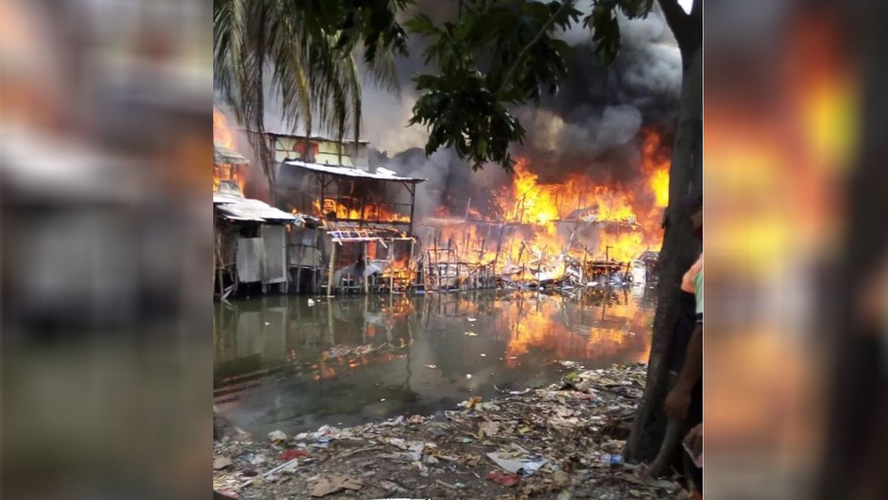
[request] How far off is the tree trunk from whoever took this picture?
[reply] Approximately 3.23 metres
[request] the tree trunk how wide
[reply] Approximately 0.18 metres
